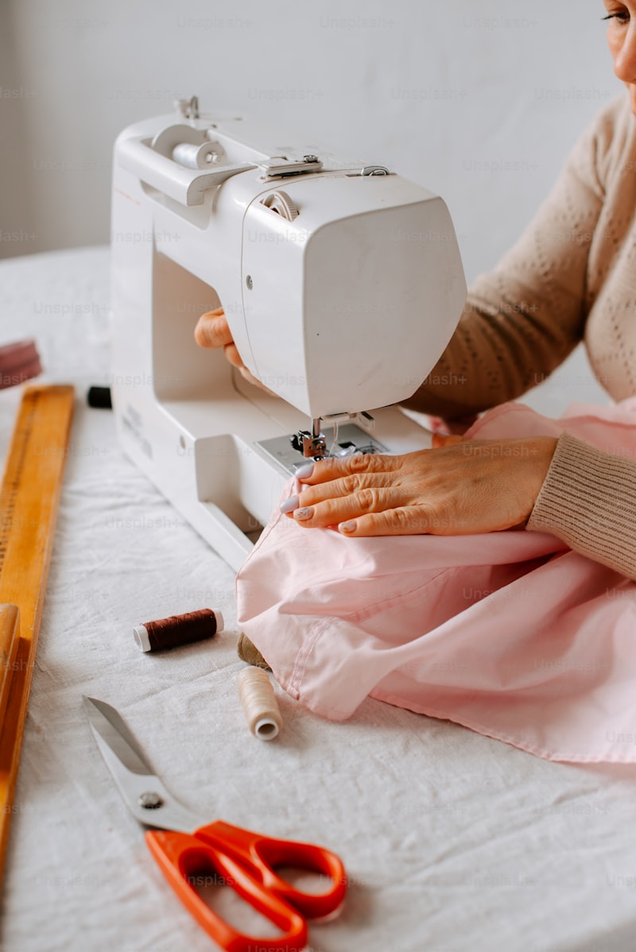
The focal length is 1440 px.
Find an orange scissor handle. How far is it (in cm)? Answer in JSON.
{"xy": [276, 857], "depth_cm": 76.6}
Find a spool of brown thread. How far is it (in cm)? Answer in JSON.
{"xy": [177, 630], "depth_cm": 92.5}
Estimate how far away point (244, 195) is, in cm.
90.8
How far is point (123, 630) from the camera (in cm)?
94.7
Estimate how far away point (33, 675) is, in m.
0.898
